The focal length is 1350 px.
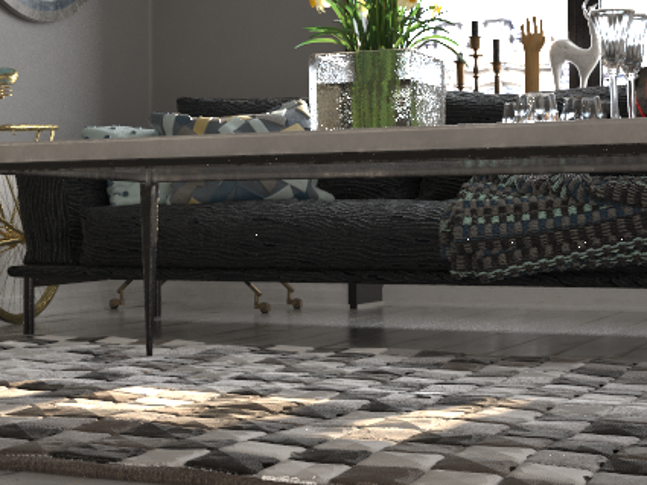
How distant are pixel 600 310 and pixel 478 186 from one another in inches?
73.1

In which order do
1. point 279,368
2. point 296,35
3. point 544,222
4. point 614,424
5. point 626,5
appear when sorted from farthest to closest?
1. point 626,5
2. point 296,35
3. point 544,222
4. point 279,368
5. point 614,424

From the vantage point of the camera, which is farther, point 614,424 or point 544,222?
point 544,222

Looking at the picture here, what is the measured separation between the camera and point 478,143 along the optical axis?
2.31 meters

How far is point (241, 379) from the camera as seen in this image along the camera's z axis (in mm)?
2823

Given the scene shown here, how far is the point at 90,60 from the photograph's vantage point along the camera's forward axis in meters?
5.46

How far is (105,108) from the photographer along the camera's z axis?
5566mm

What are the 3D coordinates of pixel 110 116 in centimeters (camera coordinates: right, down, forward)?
(-90, -53, 560)

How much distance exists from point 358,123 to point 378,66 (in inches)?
4.7

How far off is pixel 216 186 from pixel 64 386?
1.57 meters

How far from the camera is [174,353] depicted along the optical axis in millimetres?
3400

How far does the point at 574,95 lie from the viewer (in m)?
4.14

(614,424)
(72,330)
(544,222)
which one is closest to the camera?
(614,424)

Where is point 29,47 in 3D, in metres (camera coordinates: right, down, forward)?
(-1.12, -0.74, 5.05)

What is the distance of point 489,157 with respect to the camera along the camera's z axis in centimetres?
229

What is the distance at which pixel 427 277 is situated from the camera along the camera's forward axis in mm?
3663

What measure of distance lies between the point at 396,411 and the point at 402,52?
71 centimetres

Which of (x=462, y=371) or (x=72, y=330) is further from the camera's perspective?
(x=72, y=330)

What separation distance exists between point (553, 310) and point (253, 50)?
164 centimetres

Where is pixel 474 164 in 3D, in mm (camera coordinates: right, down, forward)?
(299, -157, 2727)

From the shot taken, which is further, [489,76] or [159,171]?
[489,76]

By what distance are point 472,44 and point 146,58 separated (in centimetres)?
145

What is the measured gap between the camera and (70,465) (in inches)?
71.9
